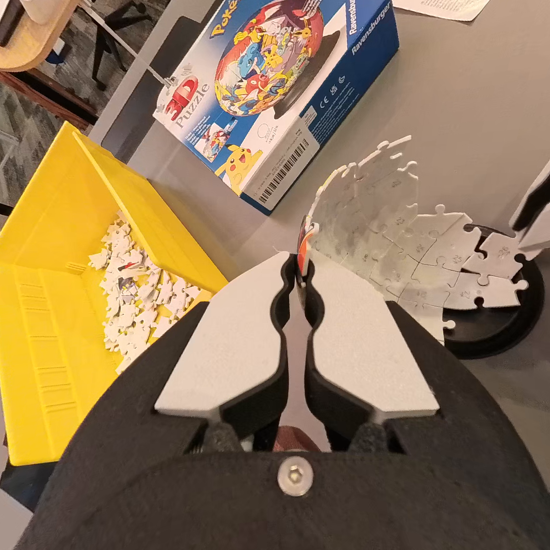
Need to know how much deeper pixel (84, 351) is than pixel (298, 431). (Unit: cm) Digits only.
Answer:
13.7
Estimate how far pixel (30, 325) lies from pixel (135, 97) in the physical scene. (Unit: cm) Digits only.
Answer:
38.9
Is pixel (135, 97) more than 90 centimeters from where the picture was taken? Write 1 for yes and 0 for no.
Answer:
0
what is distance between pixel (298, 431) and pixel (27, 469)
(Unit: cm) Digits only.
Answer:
47.0
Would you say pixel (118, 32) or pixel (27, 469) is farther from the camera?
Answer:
pixel (118, 32)
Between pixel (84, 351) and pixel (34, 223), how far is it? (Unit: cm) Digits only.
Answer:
17.9
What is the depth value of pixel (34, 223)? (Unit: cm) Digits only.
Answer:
39.5
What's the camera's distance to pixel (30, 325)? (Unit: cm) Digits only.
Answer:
35.3
